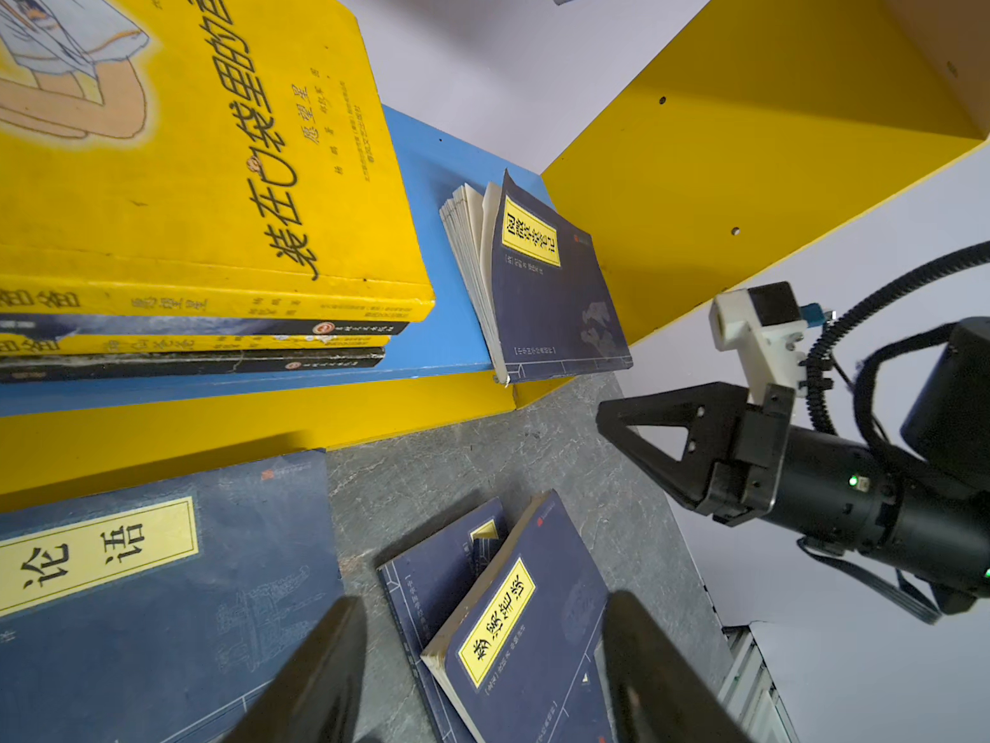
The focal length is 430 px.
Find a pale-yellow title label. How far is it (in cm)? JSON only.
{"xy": [5, 577], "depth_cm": 19.1}
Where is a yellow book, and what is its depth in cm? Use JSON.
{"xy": [115, 157], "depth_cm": 12.0}
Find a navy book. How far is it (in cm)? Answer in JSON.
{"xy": [90, 629], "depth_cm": 20.5}
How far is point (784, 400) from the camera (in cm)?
21.4
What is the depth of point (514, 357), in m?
0.280
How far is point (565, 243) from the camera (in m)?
0.367
